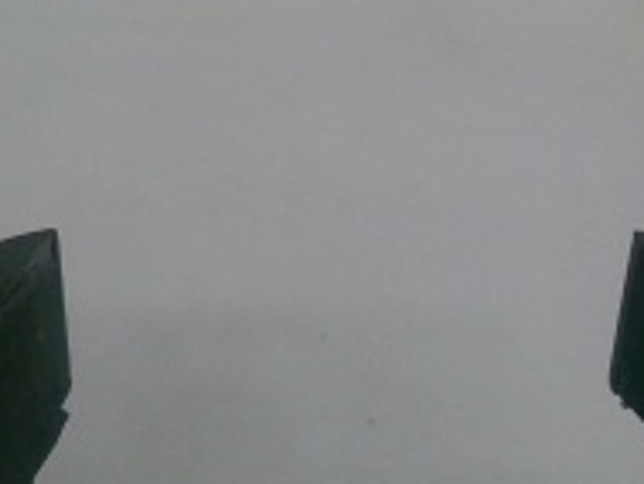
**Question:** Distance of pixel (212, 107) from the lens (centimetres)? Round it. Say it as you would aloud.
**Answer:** twenty-five centimetres

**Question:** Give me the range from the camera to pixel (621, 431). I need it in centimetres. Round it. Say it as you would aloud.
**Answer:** eighteen centimetres

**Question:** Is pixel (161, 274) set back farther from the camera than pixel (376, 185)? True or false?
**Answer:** false

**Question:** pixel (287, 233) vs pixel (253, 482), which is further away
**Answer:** pixel (287, 233)

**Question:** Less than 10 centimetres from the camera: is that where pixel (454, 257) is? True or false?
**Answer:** false

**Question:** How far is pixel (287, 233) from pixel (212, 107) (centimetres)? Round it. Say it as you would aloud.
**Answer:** seven centimetres

